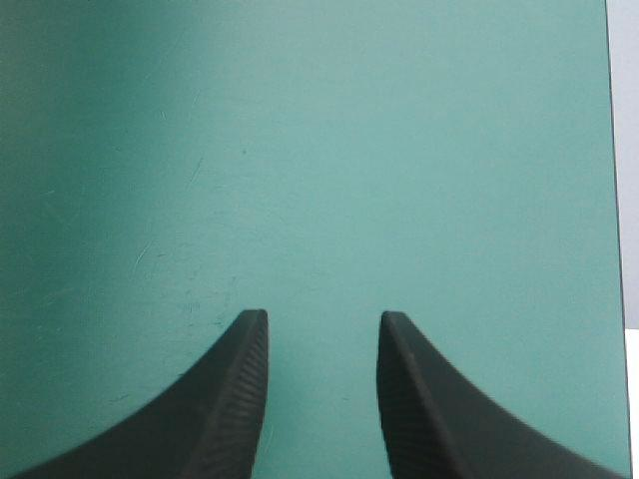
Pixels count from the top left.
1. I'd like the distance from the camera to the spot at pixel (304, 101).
432 millimetres
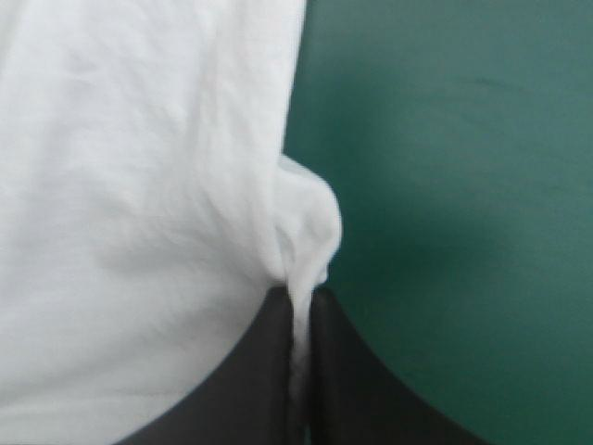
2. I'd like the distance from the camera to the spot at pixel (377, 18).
123 millimetres
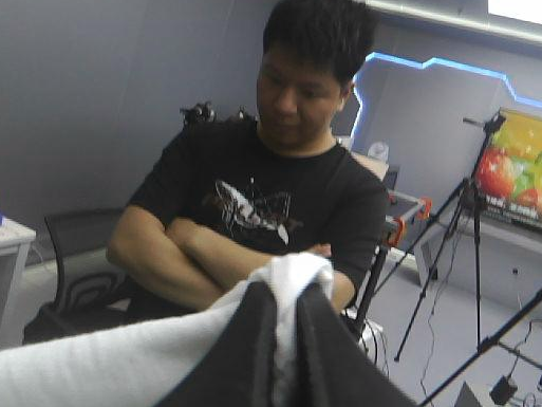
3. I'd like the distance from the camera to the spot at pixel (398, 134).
4453 millimetres
